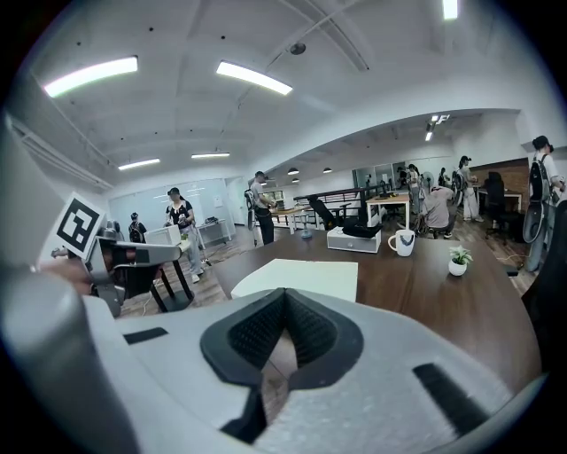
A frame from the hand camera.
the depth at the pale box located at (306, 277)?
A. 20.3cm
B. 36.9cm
B.
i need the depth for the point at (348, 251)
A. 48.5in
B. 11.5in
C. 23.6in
C.
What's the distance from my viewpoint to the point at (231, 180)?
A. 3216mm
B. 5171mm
B.
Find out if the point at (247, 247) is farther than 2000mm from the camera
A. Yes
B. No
A.
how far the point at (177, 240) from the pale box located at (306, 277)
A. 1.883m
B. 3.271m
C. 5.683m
A.
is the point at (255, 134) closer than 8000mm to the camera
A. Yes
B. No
A.
